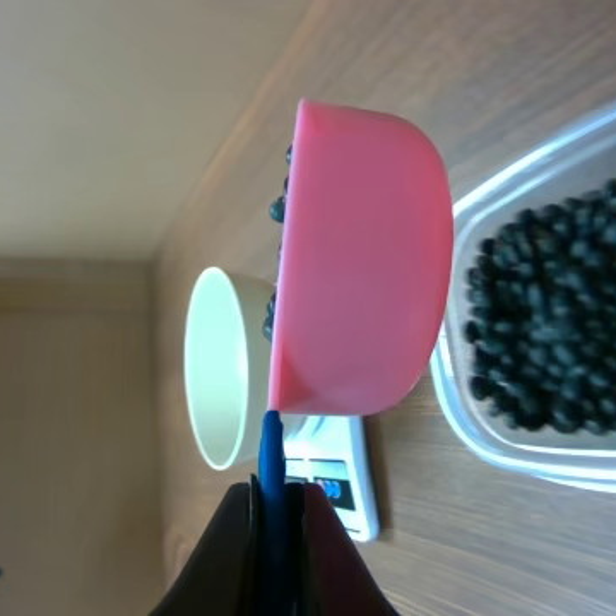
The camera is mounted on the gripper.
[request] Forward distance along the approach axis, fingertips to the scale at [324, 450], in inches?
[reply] I'd say 11.5 in.
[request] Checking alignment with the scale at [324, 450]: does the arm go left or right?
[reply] I'm going with right.
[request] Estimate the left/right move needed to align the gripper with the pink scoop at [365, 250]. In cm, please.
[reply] 1.6 cm to the right or so.
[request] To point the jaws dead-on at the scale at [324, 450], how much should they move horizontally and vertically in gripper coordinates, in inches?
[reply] It's 1.4 in to the right and 8.8 in down.
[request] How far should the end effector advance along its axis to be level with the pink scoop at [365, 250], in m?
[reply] Approximately 0.024 m.
